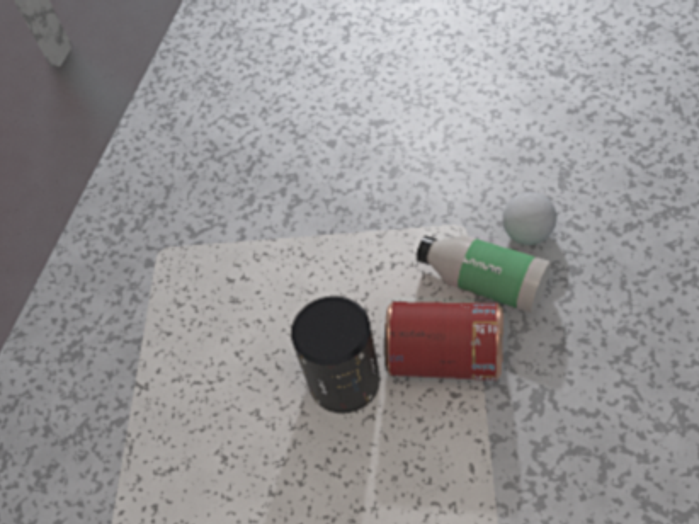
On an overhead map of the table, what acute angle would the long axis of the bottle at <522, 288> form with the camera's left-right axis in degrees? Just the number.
27
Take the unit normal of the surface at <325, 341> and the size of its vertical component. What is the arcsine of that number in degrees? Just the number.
90
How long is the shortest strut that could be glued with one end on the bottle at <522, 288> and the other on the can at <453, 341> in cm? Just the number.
2.0
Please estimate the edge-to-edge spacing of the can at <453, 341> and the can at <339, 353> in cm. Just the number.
0.7
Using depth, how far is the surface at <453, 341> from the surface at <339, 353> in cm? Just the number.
11.3
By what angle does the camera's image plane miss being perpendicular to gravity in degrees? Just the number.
37
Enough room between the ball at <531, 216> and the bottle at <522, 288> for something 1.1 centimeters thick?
yes
